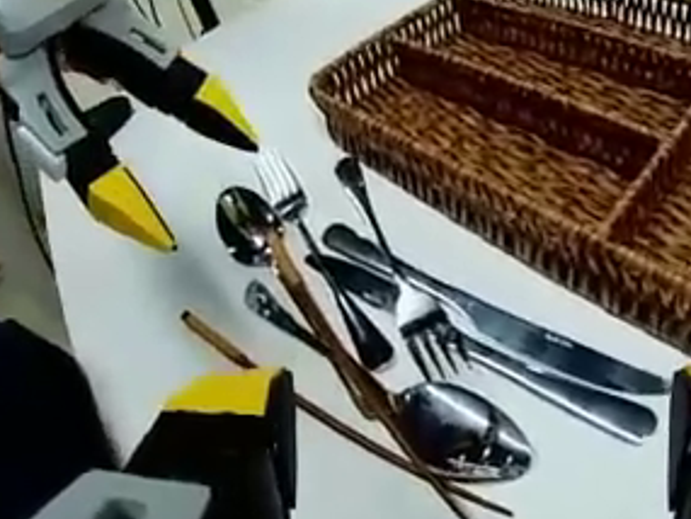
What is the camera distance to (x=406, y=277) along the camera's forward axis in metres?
0.299

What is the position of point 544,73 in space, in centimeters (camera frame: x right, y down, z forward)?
(15.4, -14.5, 36.1)

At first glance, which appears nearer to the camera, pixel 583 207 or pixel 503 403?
pixel 503 403

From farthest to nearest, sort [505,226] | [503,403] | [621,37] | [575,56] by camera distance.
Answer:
[575,56], [621,37], [505,226], [503,403]

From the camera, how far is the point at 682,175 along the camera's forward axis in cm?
25.4

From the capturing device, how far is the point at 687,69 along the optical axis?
0.266 metres

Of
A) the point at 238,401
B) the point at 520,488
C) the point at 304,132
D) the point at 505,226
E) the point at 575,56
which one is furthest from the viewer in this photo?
the point at 304,132

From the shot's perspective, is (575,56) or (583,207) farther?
(575,56)

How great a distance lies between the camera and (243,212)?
0.349m

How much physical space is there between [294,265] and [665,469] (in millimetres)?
242

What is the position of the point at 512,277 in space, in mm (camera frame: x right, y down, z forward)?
(92, 12, 275)

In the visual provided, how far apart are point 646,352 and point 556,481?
7.8 cm

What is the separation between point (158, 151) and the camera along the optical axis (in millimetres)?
492

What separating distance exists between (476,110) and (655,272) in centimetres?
21.0

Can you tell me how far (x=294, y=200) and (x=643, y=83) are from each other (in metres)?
0.270

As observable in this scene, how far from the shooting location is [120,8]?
25.0cm

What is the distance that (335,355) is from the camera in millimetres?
281

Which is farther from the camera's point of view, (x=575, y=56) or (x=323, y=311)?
(x=575, y=56)

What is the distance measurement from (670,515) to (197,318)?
28.9cm

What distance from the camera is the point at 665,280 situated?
0.185 m

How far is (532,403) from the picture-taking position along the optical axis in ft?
0.751

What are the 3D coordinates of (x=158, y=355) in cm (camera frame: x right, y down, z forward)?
(-12.8, 6.9, 33.0)

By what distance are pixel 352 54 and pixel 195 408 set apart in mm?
348
